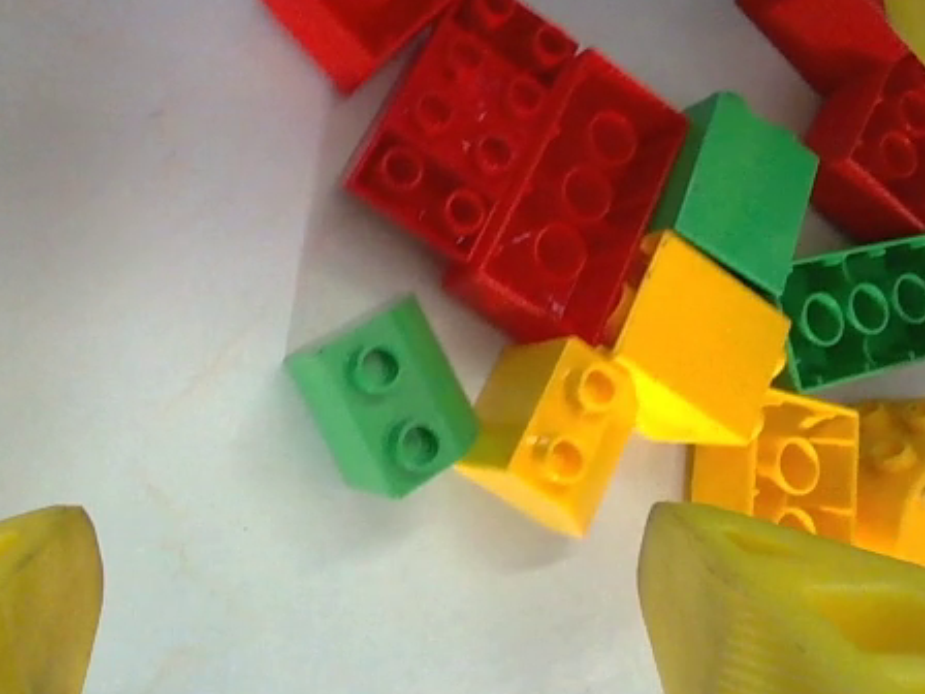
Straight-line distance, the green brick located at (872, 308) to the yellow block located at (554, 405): 4 inches.
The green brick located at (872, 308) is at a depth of 8 inches.
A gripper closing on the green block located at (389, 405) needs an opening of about 1 inch.
